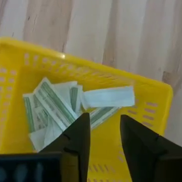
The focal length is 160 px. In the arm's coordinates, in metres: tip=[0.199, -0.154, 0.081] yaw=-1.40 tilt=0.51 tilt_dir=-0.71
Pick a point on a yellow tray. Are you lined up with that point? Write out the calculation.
Yellow tray: at (5, 56)
Where the gripper would land: (75, 108)
Offset right in the picture ≈ -0.062 m
Offset up in the picture ≈ 0.044 m
Picture right, in the arm's axes = (cos(yaw), sin(yaw)) = (cos(-1.40), sin(-1.40)) = (0.170, -0.985)
Picture up, in the arm's axes = (-sin(yaw), cos(yaw)) = (0.985, 0.170)
Move = offset right × picture right + offset up × picture up = -0.062 × (0.170, -0.985) + 0.044 × (0.985, 0.170) = (0.033, 0.069) m
Target = tip + move = (0.199, -0.154) + (0.033, 0.069) = (0.232, -0.085) m
Distance to move = √(0.033² + 0.069²) = 0.076 m
Lined up (within 0.02 m)? 0.076 ≥ 0.02, so no
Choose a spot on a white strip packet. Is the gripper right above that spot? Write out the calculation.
White strip packet: at (107, 96)
Where the gripper would land: (75, 108)
Offset right in the picture ≈ 0.027 m
Offset up in the picture ≈ 0.014 m
Picture right, in the arm's axes = (cos(yaw), sin(yaw)) = (cos(-1.40), sin(-1.40)) = (0.170, -0.985)
Picture up, in the arm's axes = (-sin(yaw), cos(yaw)) = (0.985, 0.170)
Move = offset right × picture right + offset up × picture up = 0.027 × (0.170, -0.985) + 0.014 × (0.985, 0.170) = (0.018, -0.024) m
Target = tip + move = (0.199, -0.154) + (0.018, -0.024) = (0.217, -0.178) m
Distance to move = √(0.018² + (-0.024)²) = 0.030 m
Lined up (within 0.02 m)? 0.030 ≥ 0.02, so no
